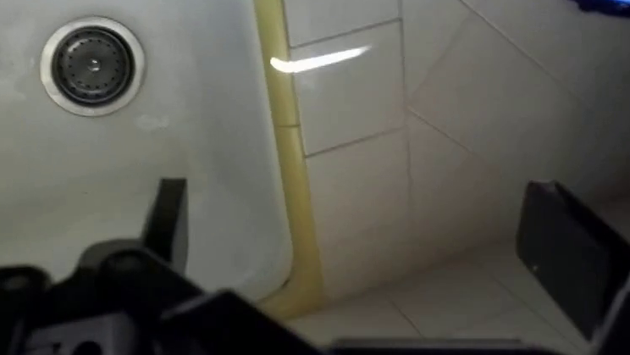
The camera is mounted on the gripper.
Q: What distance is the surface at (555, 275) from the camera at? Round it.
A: 15 centimetres
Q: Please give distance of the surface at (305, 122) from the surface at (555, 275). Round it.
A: 44 centimetres
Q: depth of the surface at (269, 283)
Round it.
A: 67 centimetres
